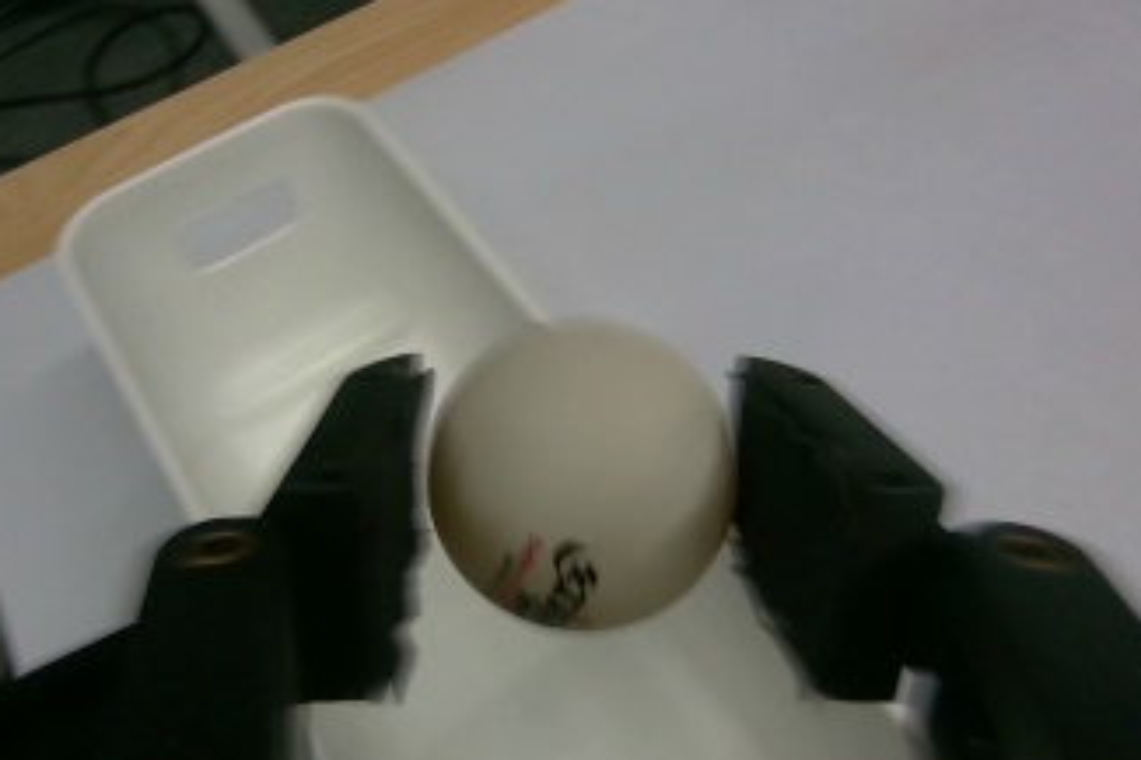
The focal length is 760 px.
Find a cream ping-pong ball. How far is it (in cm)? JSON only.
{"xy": [582, 453], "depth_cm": 9.0}
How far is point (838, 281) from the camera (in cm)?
30.0
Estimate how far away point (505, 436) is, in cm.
9.1
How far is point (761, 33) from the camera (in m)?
0.377
